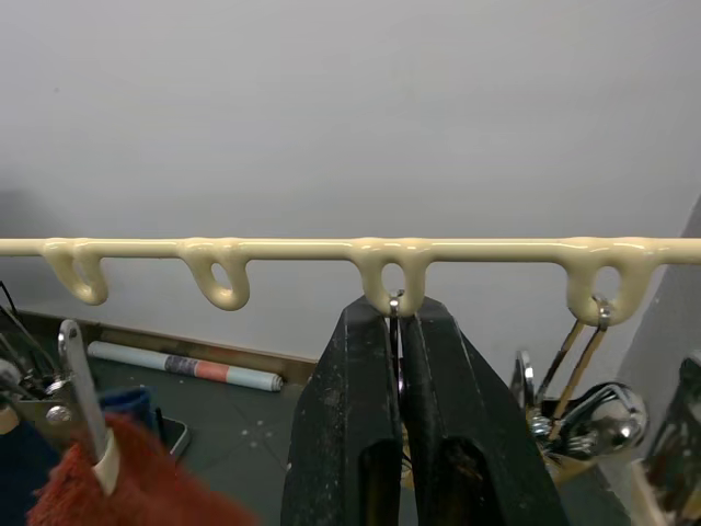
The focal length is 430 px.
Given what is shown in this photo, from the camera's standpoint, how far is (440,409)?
6.3 cm

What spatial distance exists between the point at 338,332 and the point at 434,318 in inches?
0.73

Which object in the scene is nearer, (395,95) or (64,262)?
(64,262)

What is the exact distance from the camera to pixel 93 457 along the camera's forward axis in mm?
107

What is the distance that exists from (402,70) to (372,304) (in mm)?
710

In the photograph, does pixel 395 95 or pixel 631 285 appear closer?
pixel 631 285

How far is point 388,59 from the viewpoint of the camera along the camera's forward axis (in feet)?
2.318

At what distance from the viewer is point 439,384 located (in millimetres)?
67

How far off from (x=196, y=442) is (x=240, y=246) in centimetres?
104.4

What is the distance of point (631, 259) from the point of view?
3.04 inches

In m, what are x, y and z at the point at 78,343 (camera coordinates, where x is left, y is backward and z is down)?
(0.068, -0.105, 0.020)

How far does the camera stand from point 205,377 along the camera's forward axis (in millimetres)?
1132

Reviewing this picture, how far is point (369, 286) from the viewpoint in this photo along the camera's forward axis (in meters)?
0.086

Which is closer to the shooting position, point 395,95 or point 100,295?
point 100,295

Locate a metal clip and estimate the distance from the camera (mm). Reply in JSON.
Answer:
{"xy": [394, 318], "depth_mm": 86}

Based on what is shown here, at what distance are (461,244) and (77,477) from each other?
108mm

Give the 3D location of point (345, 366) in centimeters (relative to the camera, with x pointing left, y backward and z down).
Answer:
(0.1, -7.1, 1.7)

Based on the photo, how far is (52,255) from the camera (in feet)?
0.318
